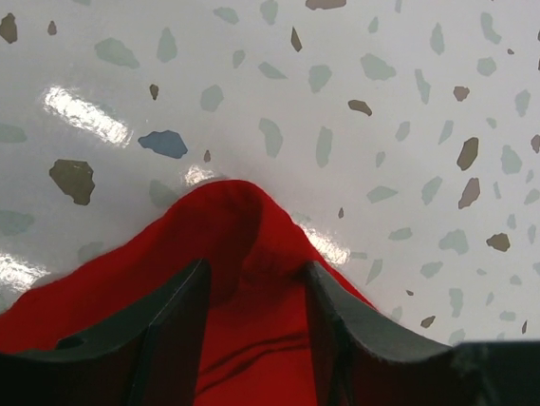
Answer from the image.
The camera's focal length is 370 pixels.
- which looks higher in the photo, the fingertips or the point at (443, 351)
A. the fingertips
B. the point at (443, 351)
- A
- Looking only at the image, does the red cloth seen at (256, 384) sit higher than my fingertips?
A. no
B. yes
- A
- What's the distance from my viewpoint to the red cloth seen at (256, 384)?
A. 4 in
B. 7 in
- B
